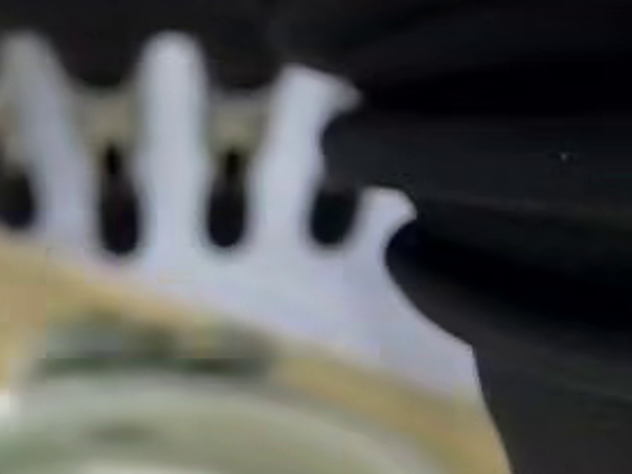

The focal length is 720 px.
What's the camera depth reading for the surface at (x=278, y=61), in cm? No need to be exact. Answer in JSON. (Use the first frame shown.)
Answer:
{"estimate_cm": 12}
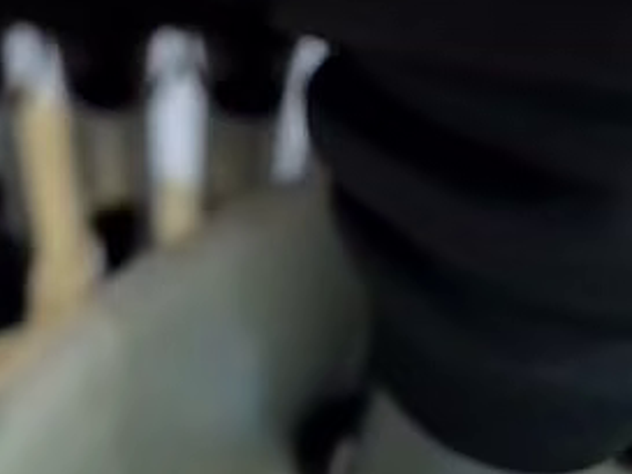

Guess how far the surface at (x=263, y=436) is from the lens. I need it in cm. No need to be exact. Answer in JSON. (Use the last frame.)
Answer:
{"estimate_cm": 12}
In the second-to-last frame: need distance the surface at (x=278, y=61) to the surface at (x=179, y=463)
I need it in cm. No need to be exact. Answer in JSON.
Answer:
{"estimate_cm": 9}
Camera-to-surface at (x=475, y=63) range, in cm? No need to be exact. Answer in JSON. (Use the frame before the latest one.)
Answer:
{"estimate_cm": 7}
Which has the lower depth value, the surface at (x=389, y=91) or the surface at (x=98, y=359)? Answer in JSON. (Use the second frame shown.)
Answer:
{"estimate": "surface at (x=389, y=91)"}
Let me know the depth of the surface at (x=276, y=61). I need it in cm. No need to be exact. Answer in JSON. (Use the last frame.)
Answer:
{"estimate_cm": 12}
